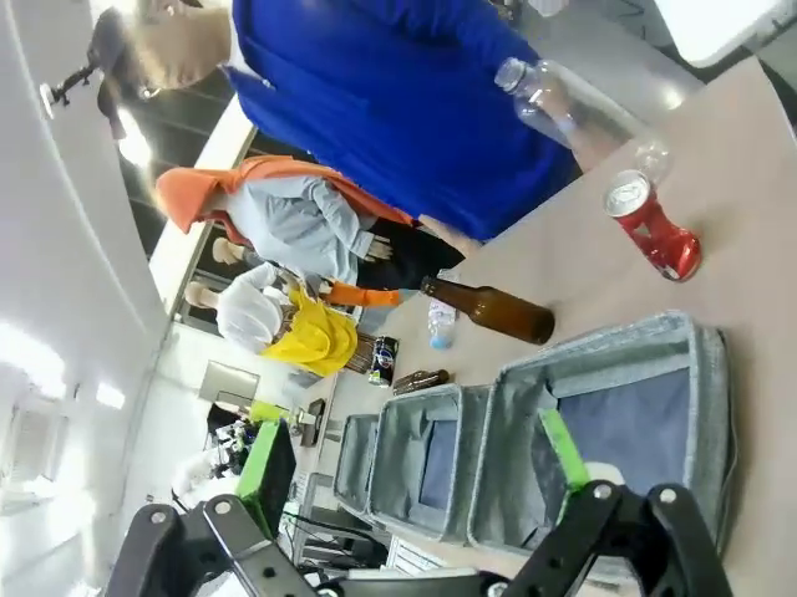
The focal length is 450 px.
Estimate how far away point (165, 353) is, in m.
5.583
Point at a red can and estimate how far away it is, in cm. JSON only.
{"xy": [670, 248], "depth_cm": 38.3}
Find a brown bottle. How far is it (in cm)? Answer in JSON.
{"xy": [493, 310], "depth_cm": 57.1}
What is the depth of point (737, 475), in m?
0.275
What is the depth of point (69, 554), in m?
2.796
